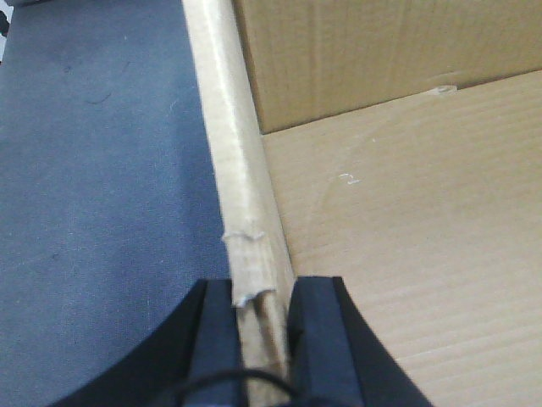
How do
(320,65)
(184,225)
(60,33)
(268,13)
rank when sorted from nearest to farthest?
1. (268,13)
2. (320,65)
3. (184,225)
4. (60,33)

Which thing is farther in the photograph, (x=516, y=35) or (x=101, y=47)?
(x=101, y=47)

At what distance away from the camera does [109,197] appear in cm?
46.4

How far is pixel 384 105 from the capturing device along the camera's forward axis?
1.093ft

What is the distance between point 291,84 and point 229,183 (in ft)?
0.63

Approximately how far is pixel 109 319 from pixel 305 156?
0.23m

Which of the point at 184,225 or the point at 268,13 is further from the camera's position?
the point at 184,225

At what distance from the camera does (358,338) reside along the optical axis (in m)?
0.08

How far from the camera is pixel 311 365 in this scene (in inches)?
2.92

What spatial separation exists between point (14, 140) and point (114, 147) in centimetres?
13.4

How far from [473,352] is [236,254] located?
217 mm

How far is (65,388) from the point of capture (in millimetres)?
353

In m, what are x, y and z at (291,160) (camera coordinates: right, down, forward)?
(0.023, -0.019, 0.321)

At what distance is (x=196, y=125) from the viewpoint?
19.89 inches

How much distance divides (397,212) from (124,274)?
0.27 meters

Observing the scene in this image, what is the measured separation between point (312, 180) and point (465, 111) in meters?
0.13

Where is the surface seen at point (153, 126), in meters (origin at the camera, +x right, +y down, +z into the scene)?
(-0.133, -0.072, 0.513)

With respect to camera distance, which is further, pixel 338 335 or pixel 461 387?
pixel 461 387

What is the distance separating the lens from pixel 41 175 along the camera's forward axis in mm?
490

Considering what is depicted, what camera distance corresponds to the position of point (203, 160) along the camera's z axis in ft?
1.56

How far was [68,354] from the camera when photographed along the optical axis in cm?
37.0

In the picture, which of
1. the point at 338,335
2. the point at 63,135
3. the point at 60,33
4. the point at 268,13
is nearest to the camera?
the point at 338,335

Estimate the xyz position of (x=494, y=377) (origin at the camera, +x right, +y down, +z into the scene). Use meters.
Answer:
(0.135, 0.111, 0.244)
